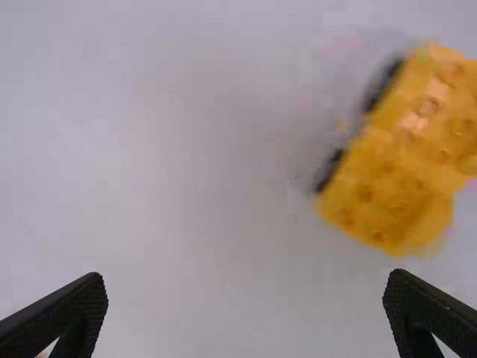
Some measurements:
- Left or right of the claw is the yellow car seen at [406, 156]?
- right
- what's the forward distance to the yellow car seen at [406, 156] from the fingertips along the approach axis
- 5.6 centimetres
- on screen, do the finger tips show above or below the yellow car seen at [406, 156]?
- below
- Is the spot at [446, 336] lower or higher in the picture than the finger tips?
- lower
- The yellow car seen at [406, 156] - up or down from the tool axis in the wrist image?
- up
